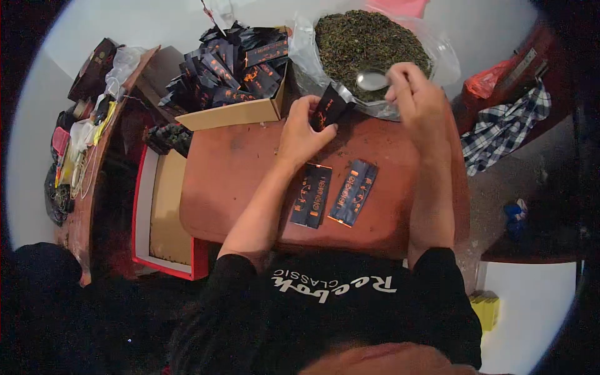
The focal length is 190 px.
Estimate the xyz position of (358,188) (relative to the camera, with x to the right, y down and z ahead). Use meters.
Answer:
(0.117, 0.004, 0.377)

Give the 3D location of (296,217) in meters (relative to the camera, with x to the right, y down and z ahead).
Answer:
(-0.009, 0.062, 0.374)

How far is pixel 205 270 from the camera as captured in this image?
0.442 m

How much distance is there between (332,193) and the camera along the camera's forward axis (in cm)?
39.3

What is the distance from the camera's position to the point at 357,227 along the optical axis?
376mm

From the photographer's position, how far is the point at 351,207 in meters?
0.379

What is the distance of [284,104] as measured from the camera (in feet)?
1.463

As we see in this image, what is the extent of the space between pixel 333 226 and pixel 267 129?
269mm

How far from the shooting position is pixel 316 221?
0.371m

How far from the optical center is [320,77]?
33.9 centimetres

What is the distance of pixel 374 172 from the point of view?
1.257ft

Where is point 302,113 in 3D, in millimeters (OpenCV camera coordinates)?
(3, -128, 322)

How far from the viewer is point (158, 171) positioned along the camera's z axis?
660mm
